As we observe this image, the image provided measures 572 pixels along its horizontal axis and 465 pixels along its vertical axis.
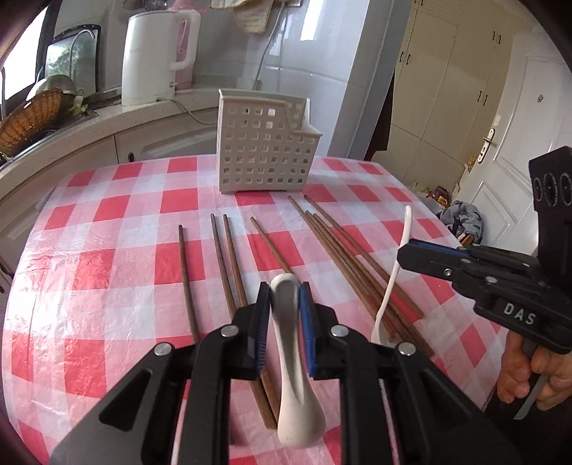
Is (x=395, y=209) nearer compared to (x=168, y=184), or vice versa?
(x=168, y=184)

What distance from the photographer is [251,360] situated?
0.068m

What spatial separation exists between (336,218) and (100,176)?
43.9 cm

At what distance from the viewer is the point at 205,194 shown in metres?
0.314

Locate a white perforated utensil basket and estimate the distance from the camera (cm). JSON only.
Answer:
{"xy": [264, 143], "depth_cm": 28.1}

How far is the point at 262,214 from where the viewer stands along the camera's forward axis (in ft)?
0.994

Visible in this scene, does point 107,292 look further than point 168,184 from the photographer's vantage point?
No

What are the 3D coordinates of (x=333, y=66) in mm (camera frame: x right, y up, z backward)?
(126, 439, -440)

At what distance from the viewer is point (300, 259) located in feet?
0.844

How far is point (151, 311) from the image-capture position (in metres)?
0.171

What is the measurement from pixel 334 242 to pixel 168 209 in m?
0.232

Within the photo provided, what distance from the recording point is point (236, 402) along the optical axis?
13.3 cm

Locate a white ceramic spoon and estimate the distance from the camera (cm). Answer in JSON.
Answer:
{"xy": [291, 376], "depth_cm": 11.5}

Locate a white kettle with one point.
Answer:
(153, 53)

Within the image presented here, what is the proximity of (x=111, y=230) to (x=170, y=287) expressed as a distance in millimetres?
131

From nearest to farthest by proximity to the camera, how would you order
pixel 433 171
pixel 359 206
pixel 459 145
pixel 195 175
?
pixel 195 175 → pixel 359 206 → pixel 459 145 → pixel 433 171

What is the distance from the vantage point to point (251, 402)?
0.136 m

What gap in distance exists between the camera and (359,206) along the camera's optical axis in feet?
1.221

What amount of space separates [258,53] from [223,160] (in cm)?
53.5

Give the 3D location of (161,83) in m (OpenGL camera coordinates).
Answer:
(-0.296, 0.364, -0.373)

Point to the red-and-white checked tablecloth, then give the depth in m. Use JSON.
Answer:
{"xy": [107, 251], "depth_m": 0.202}
